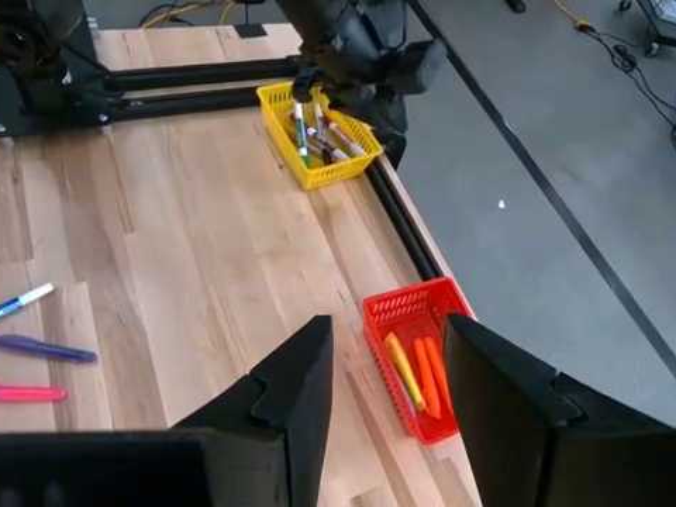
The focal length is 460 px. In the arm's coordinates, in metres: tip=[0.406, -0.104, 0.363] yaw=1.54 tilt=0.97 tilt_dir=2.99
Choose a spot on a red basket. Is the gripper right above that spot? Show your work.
Red basket: at (404, 311)
Where the gripper would land: (286, 503)
Offset right in the image ≈ 0.117 m
Offset up in the image ≈ 0.195 m
Image right, in the arm's axes = (cos(yaw), sin(yaw)) = (cos(1.54), sin(1.54)) = (0.031, 1.000)
Image up, in the arm's axes = (-sin(yaw), cos(yaw)) = (-1.000, 0.031)
Move = offset right × image right + offset up × image up = 0.117 × (0.031, 1.000) + 0.195 × (-1.000, 0.031) = (-0.191, 0.123) m
Goal = tip + move = (0.406, -0.104) + (-0.191, 0.123) = (0.215, 0.019) m
Distance to move = √((-0.191)² + 0.123²) = 0.227 m
Lined up (within 0.02 m)? 0.227 ≥ 0.02, so no
